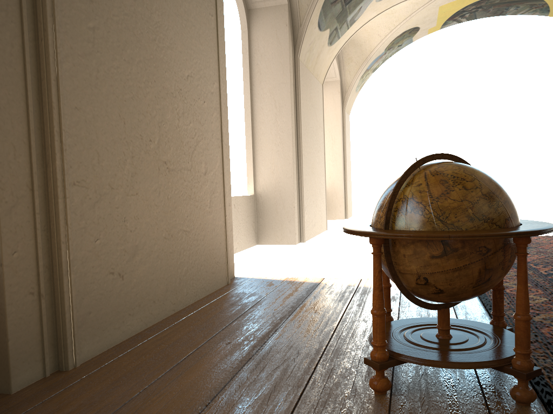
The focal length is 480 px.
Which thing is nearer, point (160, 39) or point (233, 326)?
point (233, 326)

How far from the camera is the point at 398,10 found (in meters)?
15.6

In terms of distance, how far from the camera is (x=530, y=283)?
223 inches

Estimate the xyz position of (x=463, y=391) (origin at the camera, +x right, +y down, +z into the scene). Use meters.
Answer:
(1.12, 1.05, 2.87)

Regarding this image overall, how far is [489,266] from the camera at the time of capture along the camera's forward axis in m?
2.72

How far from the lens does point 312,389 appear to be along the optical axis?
9.74 ft

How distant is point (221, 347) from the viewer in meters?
3.83

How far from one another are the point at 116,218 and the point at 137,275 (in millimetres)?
607

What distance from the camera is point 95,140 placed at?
3782mm

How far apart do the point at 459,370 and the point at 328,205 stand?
15.2 metres

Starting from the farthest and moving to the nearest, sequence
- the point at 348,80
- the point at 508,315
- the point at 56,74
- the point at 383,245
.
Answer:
the point at 348,80, the point at 508,315, the point at 56,74, the point at 383,245

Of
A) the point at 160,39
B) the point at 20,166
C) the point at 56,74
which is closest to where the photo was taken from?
the point at 20,166

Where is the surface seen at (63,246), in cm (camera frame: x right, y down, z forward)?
(-151, 21, 341)

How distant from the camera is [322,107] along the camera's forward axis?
1361 cm

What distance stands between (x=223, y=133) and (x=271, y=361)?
3.63 meters

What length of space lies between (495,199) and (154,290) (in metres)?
3.15

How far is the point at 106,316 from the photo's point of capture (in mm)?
3872

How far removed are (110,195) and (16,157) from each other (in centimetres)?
91

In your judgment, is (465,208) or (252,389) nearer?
(465,208)

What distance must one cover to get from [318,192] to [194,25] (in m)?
7.68

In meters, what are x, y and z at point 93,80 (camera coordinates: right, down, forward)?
(-1.44, -1.07, 3.77)

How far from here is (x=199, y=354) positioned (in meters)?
3.68

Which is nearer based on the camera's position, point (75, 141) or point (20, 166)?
point (20, 166)
